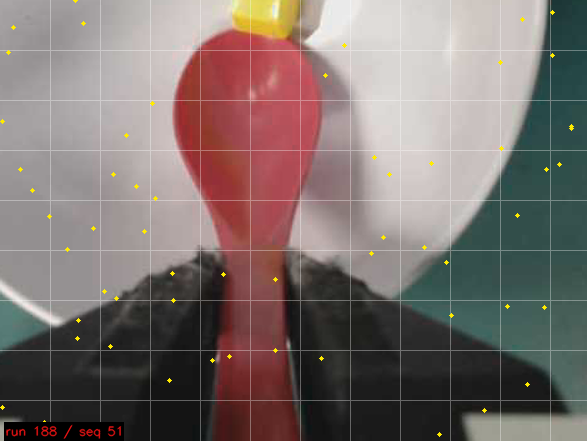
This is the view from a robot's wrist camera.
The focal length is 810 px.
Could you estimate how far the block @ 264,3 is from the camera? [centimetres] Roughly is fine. The depth is 20cm.
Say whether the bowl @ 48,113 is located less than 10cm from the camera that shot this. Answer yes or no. No.
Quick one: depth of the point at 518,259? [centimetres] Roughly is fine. About 24cm.
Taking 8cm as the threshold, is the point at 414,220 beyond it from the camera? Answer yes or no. Yes.
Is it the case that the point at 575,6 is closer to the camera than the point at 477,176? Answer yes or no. No.
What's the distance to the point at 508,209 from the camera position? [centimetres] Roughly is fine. It's 23cm away.
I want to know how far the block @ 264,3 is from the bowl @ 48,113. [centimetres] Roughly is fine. ~6cm
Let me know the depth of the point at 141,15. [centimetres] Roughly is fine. Roughly 23cm.
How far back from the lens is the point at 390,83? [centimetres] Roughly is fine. Estimated at 21cm.
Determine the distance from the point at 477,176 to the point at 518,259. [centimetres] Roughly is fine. ~7cm
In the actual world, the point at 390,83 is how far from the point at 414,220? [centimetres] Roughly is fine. About 4cm, straight-line.
